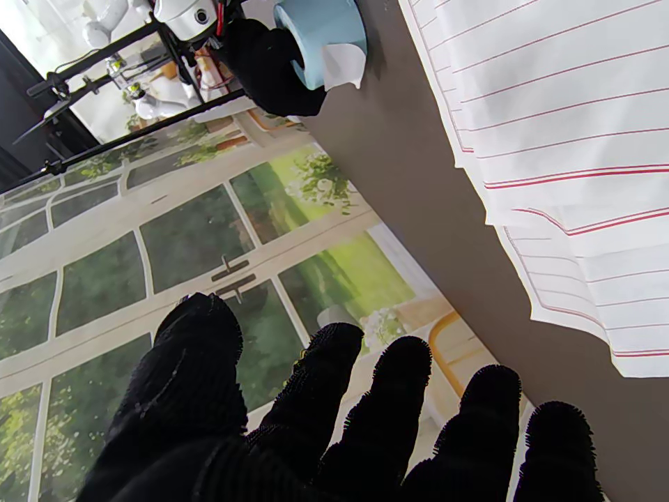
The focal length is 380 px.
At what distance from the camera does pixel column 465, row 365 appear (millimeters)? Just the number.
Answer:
499
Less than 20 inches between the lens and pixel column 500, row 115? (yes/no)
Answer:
yes
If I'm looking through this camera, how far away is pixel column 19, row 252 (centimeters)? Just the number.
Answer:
79.8
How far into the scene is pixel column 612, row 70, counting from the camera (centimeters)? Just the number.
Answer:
16.7
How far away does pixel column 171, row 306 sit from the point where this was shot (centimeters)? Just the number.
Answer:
62.3
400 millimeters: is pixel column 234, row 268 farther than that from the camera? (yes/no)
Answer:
yes
